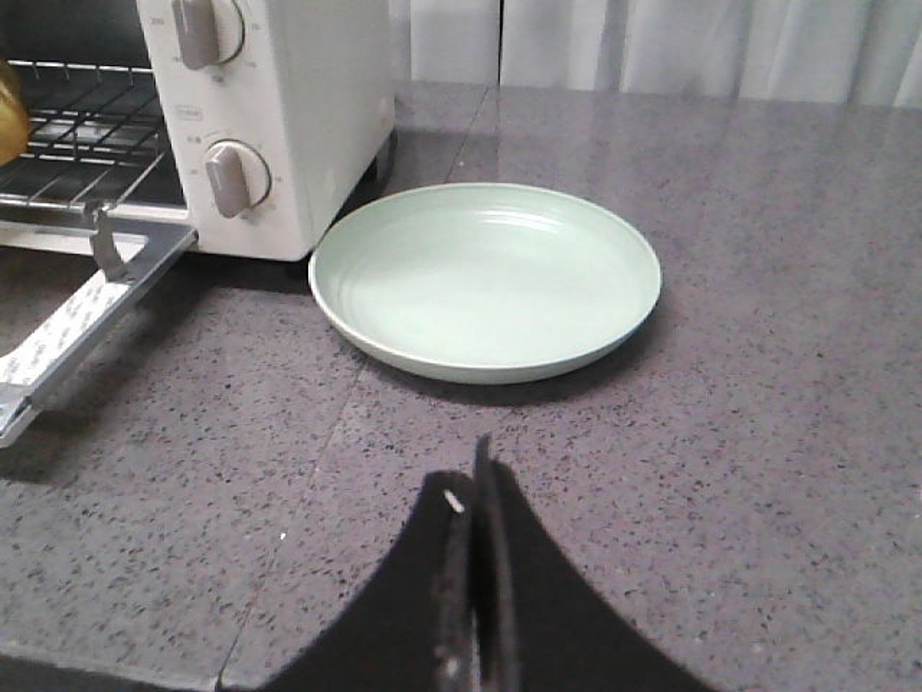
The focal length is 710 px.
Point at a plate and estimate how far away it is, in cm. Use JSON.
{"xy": [468, 281], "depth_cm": 42.8}
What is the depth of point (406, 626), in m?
0.072
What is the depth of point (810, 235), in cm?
48.2
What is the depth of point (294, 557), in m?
0.275
